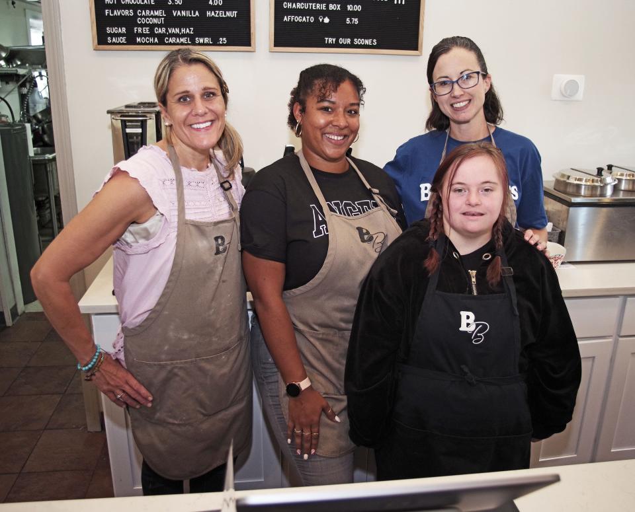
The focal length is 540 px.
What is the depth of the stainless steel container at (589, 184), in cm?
215.0
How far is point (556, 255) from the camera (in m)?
2.021
